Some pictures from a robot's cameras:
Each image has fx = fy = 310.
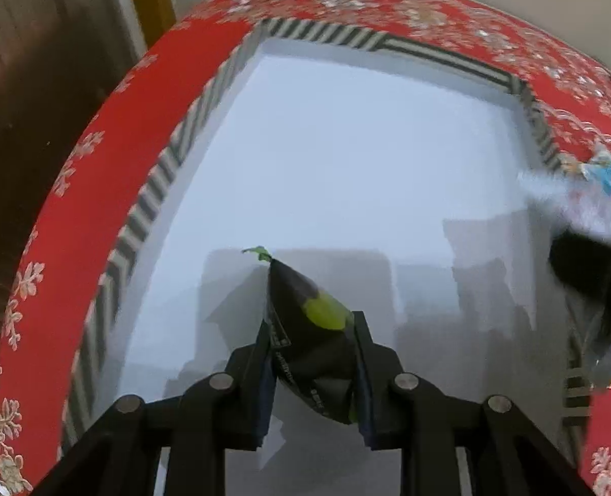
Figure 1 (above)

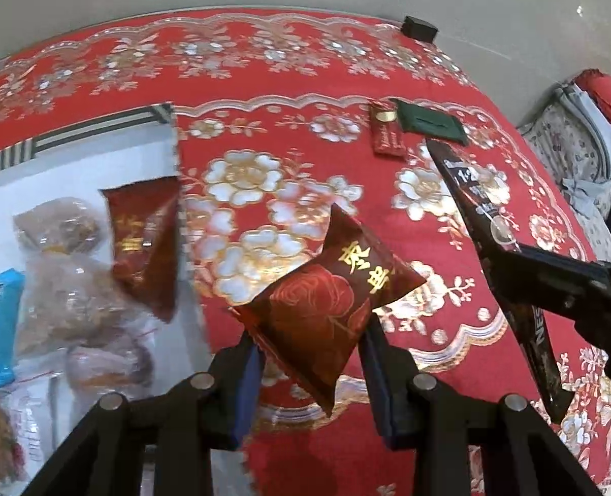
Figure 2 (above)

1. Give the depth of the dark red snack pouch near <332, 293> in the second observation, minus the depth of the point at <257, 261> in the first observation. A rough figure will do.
-5 cm
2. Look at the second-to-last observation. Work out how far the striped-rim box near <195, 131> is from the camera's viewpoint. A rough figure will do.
16 cm
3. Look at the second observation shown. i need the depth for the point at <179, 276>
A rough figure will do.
18 cm
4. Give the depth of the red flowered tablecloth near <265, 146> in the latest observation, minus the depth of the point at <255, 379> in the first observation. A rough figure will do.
17 cm
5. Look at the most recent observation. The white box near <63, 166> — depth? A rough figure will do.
20 cm
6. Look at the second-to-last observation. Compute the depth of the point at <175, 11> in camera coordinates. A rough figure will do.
46 cm
